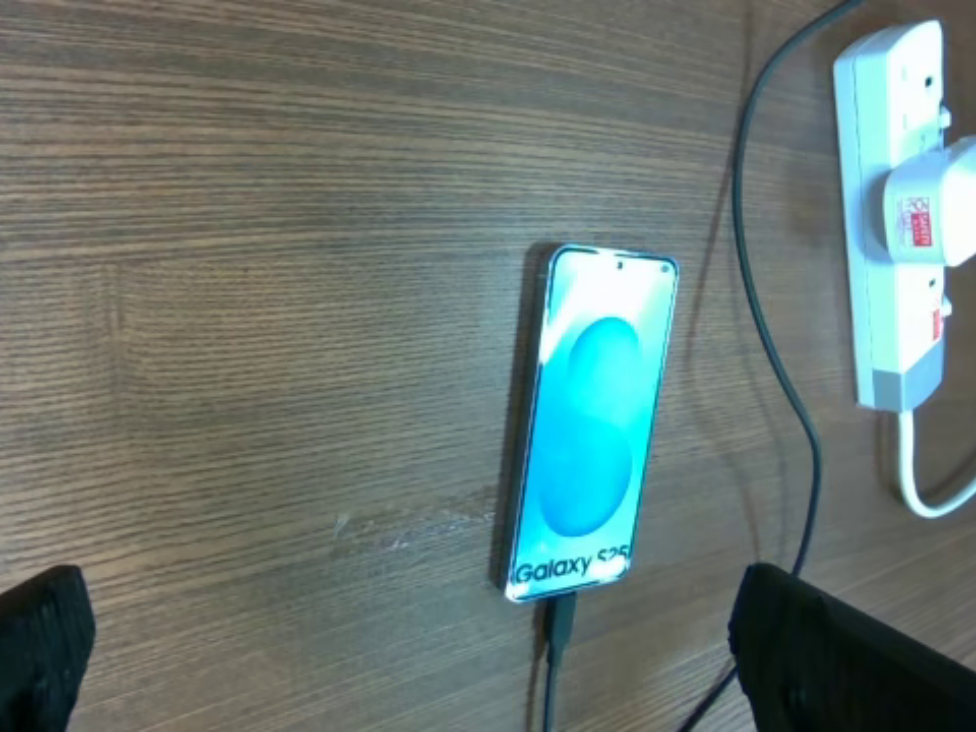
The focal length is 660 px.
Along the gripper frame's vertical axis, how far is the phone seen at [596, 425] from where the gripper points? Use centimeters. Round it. Move 7 centimeters down.
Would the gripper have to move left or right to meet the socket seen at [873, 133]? Going by the photo, right.
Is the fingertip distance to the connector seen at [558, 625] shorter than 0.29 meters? Yes.
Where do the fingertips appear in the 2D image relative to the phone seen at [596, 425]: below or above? In the 2D image, the fingertips are below the phone seen at [596, 425].
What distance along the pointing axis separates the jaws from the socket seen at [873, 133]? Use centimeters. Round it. About 26 centimeters along the axis.
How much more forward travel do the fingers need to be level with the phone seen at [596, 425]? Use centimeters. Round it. Still 16 centimeters.
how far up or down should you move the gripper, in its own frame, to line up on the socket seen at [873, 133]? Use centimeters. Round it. Move the gripper 4 centimeters up.
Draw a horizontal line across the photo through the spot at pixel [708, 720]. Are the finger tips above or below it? In the photo, the finger tips are above the spot at pixel [708, 720].
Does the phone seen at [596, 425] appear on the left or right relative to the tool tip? The phone seen at [596, 425]? right.
